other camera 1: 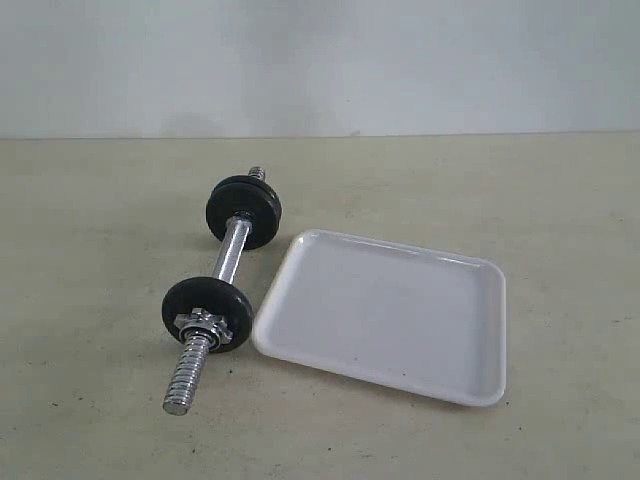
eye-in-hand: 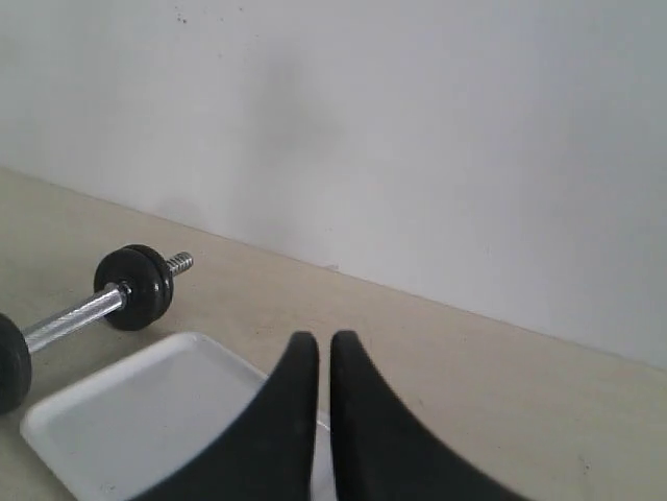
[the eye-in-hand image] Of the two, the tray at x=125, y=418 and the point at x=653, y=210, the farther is the point at x=653, y=210.
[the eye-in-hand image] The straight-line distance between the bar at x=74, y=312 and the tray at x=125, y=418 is 0.117 m.
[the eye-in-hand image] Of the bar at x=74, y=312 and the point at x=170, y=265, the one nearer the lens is the bar at x=74, y=312.
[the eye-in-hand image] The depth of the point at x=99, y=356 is 0.540 m.
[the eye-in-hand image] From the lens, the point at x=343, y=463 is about 0.080 m away.
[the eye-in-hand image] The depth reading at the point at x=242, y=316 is 0.638 m.
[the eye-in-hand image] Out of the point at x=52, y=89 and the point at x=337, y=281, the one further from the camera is the point at x=52, y=89.
